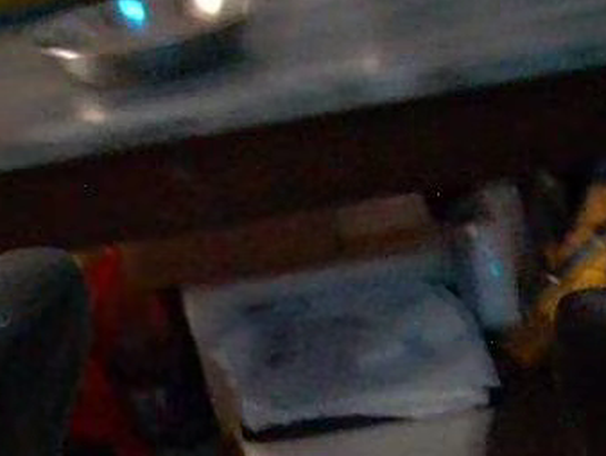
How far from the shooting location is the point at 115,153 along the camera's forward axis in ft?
1.363

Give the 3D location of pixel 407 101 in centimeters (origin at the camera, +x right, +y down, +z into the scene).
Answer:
(6.1, -7.2, 42.4)

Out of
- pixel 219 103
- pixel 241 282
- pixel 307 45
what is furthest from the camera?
pixel 241 282

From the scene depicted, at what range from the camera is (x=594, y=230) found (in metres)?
0.857

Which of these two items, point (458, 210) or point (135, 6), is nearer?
point (135, 6)

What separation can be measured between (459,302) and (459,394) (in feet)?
0.455

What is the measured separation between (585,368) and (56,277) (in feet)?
0.224

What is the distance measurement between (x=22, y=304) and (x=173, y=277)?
0.926 m

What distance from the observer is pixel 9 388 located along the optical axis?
0.233 feet

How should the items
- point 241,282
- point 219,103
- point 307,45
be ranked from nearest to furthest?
point 219,103
point 307,45
point 241,282

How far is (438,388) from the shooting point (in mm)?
856

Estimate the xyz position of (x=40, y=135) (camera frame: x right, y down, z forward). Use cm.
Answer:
(-14.7, -5.1, 40.3)

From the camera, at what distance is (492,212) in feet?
3.220

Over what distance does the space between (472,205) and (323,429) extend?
372 mm

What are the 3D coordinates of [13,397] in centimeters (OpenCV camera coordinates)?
(-2.9, 1.7, 7.2)

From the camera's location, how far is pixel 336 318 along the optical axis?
95.4 centimetres

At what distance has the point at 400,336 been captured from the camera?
912 mm

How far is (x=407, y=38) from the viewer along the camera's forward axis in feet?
1.513

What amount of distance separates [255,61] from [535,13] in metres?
0.184

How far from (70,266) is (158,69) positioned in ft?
1.226

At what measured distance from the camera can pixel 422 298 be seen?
962 mm

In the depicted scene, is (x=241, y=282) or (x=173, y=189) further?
(x=241, y=282)

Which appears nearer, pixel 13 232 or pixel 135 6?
pixel 13 232
